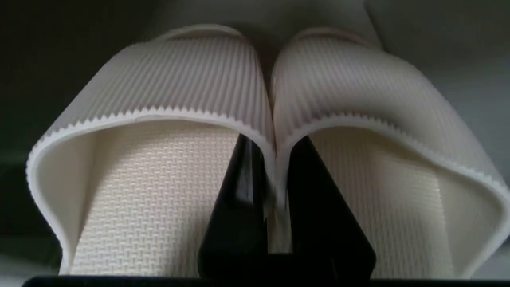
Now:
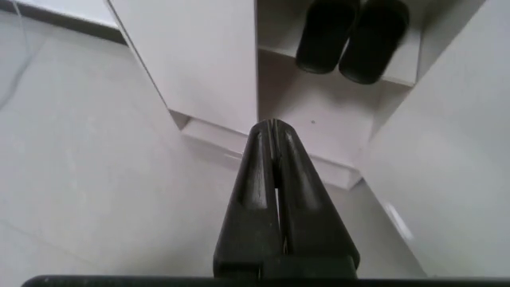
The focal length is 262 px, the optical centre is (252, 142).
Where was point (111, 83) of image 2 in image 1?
out of view
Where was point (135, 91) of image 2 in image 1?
out of view
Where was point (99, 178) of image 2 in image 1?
out of view
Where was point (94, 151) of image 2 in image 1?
out of view
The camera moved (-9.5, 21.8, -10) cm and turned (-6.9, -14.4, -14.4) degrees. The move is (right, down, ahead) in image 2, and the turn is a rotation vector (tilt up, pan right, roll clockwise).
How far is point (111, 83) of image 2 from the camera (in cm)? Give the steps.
Match in image 1: out of view, so can't triangulate
Estimated depth: about 95.3 cm
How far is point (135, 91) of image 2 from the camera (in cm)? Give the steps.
Match in image 1: out of view, so can't triangulate
Estimated depth: about 93.0 cm
